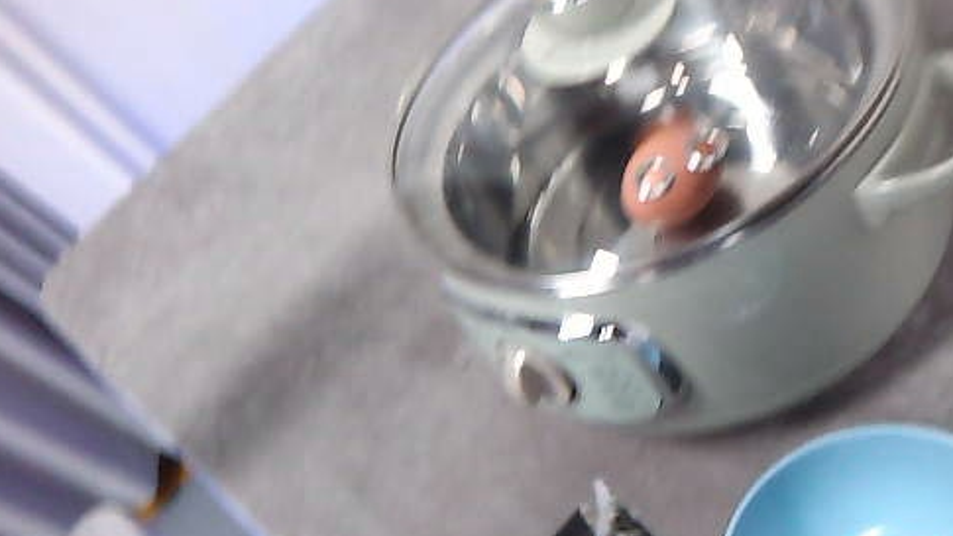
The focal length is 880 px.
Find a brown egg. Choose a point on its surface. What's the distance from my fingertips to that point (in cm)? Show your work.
Where the fingertips would meet: pixel (602, 529), depth ~ 13.4 cm
Brown egg: pixel (676, 160), depth ~ 32.8 cm
Forward = object depth - fingertip depth = 32.8 - 13.4 = 19.4 cm
Right of the fingertips ~ 2.7 cm
Down from the fingertips ~ -10.0 cm
Total distance = sqrt(forward**2 + right**2 + down**2) = sqrt(19.4**2 + 2.7**2 + (-10.0)**2) = 22.0 cm
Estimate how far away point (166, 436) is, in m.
0.603
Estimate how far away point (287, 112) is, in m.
0.794
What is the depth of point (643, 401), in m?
0.375
